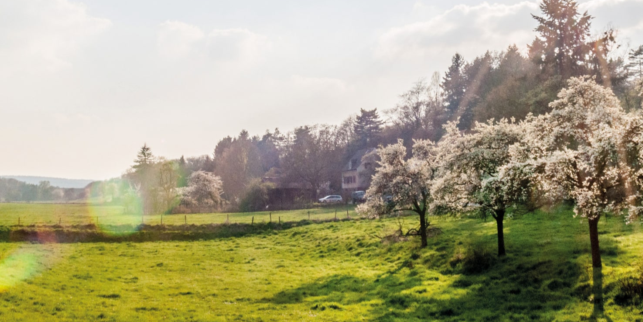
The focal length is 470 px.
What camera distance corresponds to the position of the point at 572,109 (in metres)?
27.3

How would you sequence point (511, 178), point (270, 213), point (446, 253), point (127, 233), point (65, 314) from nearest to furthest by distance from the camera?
point (65, 314) < point (511, 178) < point (446, 253) < point (127, 233) < point (270, 213)

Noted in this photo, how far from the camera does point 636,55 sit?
69.8 meters

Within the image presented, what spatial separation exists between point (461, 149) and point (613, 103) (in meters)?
9.59

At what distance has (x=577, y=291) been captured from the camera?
24.5 metres

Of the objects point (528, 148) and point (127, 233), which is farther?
point (127, 233)

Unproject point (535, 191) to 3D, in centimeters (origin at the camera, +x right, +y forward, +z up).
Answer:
(1257, 2984, -185)

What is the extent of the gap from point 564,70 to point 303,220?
39.0 meters

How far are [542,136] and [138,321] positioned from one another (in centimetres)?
2398

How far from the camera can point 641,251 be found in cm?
2807

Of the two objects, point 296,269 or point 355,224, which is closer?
point 296,269

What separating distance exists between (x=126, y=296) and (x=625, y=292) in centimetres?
2504

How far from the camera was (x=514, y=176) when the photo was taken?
27.6m

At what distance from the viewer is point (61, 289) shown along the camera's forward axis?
1048 inches

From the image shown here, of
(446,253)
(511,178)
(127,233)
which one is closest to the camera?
(511,178)

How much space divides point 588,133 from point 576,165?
2.24m

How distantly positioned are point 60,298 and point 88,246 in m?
21.2

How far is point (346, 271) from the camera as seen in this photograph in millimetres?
34174

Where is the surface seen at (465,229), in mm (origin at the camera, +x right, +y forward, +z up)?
(12152, 42424, -5961)

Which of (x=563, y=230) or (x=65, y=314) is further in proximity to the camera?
(x=563, y=230)

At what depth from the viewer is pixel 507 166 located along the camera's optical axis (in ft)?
85.8

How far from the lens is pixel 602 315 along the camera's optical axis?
70.2 feet

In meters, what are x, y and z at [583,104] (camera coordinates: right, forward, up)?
(14.09, 27.56, 3.06)
